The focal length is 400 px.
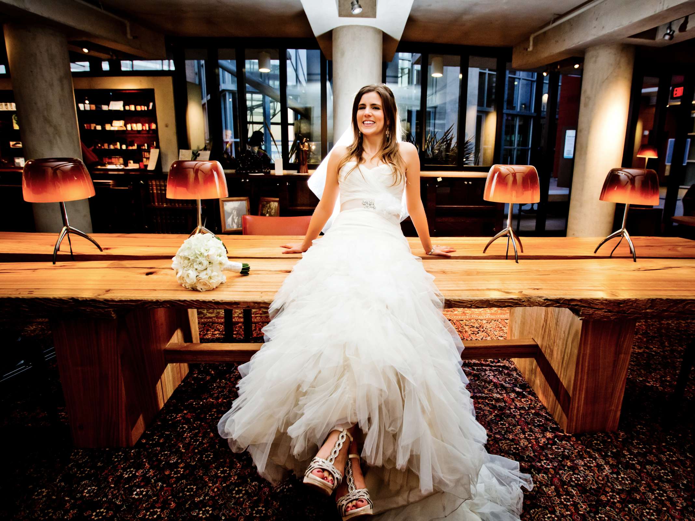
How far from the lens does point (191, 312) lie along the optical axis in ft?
8.30

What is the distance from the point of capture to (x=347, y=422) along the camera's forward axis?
131 centimetres

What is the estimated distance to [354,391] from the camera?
129 centimetres

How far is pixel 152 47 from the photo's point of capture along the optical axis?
22.0 feet

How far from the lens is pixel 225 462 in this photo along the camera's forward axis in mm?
1772

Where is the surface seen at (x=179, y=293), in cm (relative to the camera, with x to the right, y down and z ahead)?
(-71, 14, 171)

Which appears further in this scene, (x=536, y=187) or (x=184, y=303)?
(x=536, y=187)

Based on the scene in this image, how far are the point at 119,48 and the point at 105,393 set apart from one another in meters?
6.36

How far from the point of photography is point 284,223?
3.14m

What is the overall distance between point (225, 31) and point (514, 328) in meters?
6.57

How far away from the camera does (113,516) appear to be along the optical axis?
150 cm

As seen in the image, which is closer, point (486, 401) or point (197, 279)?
point (197, 279)

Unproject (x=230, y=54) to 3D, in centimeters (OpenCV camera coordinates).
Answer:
(-216, -379, 740)

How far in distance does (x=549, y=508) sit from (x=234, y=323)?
2.49 m

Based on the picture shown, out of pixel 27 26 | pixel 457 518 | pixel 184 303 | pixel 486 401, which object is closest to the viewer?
pixel 457 518

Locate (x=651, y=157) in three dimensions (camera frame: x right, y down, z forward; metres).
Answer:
(6.06, -2.05, 7.98)

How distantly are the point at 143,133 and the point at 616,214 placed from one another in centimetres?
877

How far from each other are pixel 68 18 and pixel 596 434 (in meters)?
6.76

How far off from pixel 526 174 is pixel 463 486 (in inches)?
63.8

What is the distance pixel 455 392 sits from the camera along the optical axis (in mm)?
1426

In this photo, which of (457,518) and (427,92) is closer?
(457,518)

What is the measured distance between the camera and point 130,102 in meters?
7.89

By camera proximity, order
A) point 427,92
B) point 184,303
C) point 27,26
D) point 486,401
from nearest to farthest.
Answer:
point 184,303 → point 486,401 → point 27,26 → point 427,92
